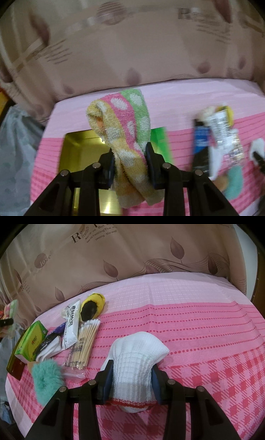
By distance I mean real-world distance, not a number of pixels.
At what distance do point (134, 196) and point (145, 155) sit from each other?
1.82 inches

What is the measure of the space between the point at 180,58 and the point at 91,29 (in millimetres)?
304

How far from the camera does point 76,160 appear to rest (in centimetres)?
25.5

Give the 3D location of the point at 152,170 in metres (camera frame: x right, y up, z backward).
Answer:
(0.016, -0.049, -0.074)

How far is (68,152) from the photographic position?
0.252 m

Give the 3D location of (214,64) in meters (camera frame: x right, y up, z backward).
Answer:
(0.318, 0.175, -0.305)

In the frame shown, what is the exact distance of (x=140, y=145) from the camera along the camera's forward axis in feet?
0.366

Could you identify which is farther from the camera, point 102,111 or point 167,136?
point 167,136

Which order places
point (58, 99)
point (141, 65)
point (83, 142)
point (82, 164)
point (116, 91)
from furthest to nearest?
point (58, 99), point (116, 91), point (141, 65), point (83, 142), point (82, 164)

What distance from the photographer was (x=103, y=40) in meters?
0.279

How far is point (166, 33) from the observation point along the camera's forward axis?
263 mm

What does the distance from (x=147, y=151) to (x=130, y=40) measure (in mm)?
311

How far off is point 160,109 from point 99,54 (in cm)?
26.4

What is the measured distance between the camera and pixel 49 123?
1.265 ft

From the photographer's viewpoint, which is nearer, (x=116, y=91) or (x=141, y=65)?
(x=141, y=65)

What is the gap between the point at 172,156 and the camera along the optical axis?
220 millimetres

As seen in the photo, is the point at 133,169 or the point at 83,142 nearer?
the point at 133,169

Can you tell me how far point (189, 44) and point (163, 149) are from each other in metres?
0.330

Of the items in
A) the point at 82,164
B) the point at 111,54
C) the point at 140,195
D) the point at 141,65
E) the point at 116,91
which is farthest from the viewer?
the point at 116,91

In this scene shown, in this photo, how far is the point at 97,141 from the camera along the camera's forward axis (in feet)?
0.922

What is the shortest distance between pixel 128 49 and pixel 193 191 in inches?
14.13

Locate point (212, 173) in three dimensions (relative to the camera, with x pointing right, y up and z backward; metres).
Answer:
(0.168, -0.130, -0.147)

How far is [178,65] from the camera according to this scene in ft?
1.122
